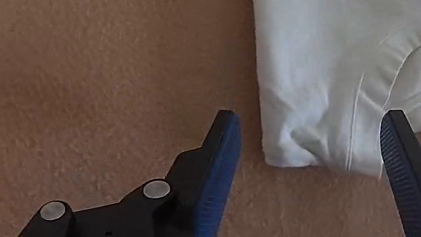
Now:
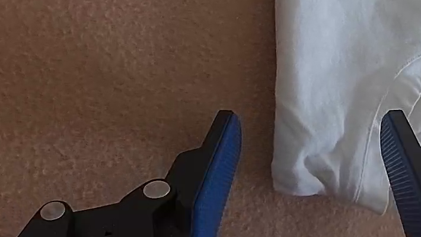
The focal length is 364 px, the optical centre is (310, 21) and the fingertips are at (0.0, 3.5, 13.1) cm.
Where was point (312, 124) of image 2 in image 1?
[292, 99]
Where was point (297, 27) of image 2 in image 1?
[271, 14]
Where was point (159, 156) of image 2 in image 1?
[162, 146]
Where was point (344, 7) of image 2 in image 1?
out of view
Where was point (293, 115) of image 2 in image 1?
[273, 93]
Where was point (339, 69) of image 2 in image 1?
[317, 47]
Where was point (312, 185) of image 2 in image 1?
[300, 155]
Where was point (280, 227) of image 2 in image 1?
[282, 200]
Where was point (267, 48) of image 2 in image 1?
[250, 38]
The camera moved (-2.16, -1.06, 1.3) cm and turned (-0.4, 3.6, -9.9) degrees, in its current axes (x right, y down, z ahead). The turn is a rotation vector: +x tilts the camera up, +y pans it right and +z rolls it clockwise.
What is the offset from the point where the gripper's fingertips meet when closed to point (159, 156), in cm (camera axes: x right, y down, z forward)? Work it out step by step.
Same point in image 1: (162, 146)
Lens distortion: significant, but it mostly cancels in the depth
Corrected for the turn = (162, 146) rotated by (0.4, -3.6, 9.9) degrees = (115, 117)
Parallax in x = 115 - 159 = -44 px
Pixels from centre = 115 - 310 = -195 px
Depth = (focal length * move right - pixels from centre * move ahead) / parallax = (364 * (-2.16) - (-195) * 1.3) / (-44) = (-786.24 - (-253.5)) / (-44) = -532.74 / (-44) = 12.1 cm
Right of the camera ≈ -5.7 cm
Down from the camera ≈ 5.0 cm
Offset = (right, down, depth) - fingertips = (-5.7, 5.0, 12.1) - (0.0, 3.5, 13.1) = (-5.7, 1.5, -1.0) cm
Would closing now pinch that exact spot? no
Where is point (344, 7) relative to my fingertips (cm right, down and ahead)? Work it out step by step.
Same point in image 1: out of view, so can't triangulate
Depth ≈ 18.2 cm
Right of the camera = (x - centre x) * depth / focal length = (344 - 310) * 18.2 / 364 = 1.7 cm
Down from the camera = (y - centre y) * depth / focal length = (7 - 21) * 18.2 / 364 = -0.7 cm
Offset = (right, down, depth) - fingertips = (1.7, -0.7, 18.2) - (0.0, 3.5, 13.1) = (1.7, -4.2, 5.1) cm
Would closing now pinch that exact spot? no
